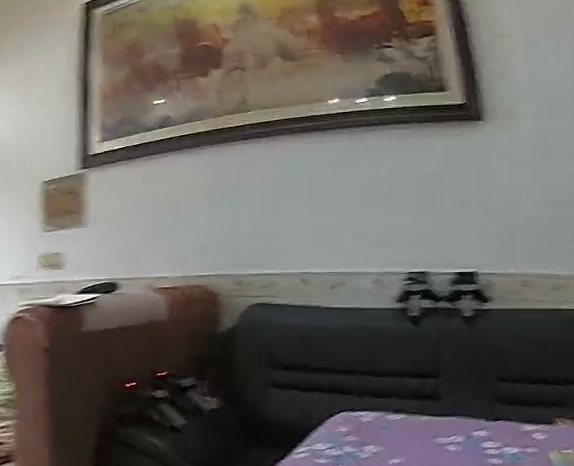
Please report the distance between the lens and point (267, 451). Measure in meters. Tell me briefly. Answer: The camera sees point (267, 451) at a depth of 1.570 meters.
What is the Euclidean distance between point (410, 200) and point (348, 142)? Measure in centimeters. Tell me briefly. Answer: Point (348, 142) lies at a distance from point (410, 200) of about 34.0 centimeters.
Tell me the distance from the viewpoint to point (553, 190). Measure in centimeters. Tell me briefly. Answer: From where the picture was taken, point (553, 190) is about 173.2 centimeters away.
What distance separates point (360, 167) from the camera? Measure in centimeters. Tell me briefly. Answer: From where the picture was taken, point (360, 167) is about 200.4 centimeters away.
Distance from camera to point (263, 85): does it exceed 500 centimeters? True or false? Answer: False.
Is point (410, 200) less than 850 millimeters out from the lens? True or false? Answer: False.
